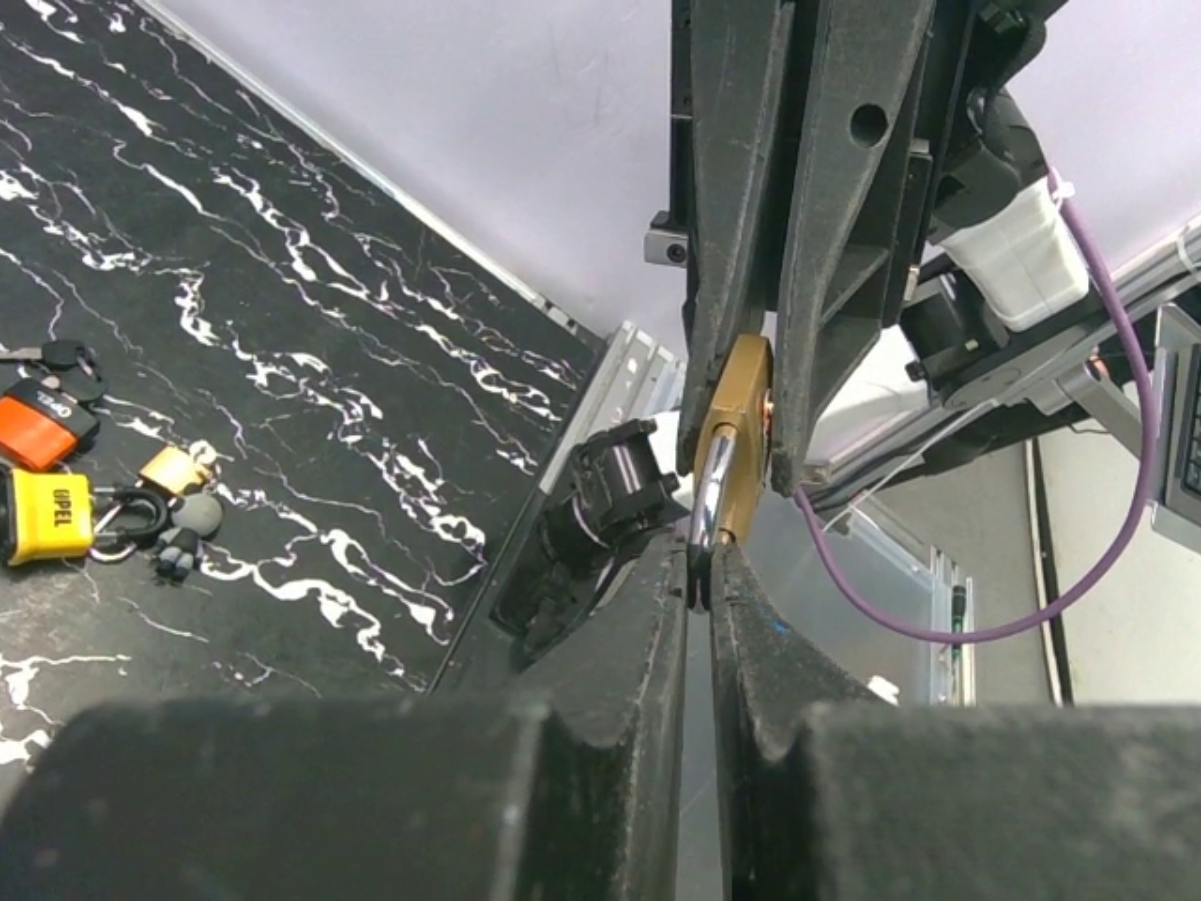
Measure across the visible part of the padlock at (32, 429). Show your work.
Physical span: about 4.4 cm
Edge pixels: (14, 458), (58, 391)
Span in the image = sqrt((58 - 14)^2 + (458 - 391)^2) = 80 px
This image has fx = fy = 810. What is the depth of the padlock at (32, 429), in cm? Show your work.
Distance from the camera = focal length * physical span / span in the image = 810 * 4.4 / 80 = 44.6 cm
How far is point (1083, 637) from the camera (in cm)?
271.0
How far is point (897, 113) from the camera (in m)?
0.174
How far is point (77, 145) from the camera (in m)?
0.578
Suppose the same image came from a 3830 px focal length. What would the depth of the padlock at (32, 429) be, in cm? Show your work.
Distance from the camera = focal length * physical span / span in the image = 3830 * 4.4 / 80 = 210.7 cm
